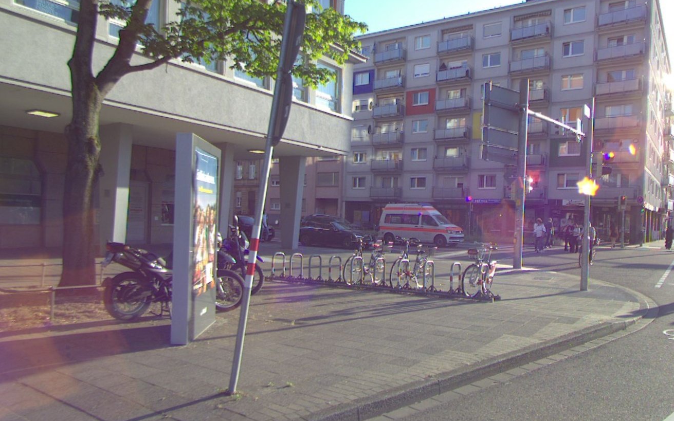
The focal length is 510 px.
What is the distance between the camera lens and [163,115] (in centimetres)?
1474

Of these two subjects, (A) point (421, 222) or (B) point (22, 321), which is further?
(A) point (421, 222)

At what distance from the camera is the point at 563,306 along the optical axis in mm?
8728

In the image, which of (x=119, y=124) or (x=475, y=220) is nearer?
(x=119, y=124)

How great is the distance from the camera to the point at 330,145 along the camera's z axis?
20598mm

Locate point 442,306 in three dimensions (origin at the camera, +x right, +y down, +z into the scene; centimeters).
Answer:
(179, 155, 845)

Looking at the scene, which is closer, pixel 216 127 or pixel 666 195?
pixel 216 127

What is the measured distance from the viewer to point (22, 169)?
18823 millimetres

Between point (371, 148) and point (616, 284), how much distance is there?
1745 inches

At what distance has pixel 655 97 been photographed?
43.4 metres

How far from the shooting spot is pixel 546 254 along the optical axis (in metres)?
22.6

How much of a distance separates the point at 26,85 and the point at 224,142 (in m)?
7.90

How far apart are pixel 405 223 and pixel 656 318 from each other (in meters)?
22.0

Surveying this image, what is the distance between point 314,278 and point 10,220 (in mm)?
11889

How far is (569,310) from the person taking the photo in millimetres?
7988

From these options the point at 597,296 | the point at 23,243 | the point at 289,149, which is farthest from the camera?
the point at 289,149

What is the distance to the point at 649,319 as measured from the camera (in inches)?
310

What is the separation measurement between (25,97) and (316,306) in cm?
966

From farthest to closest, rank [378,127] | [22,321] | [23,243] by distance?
[378,127] > [23,243] > [22,321]

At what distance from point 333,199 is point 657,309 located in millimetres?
52579

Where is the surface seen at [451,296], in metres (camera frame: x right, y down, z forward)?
(2.22, 1.60, 9.75)

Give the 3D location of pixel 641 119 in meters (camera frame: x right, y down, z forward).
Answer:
(25.02, -7.22, 40.75)

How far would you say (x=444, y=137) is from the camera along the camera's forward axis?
164 feet
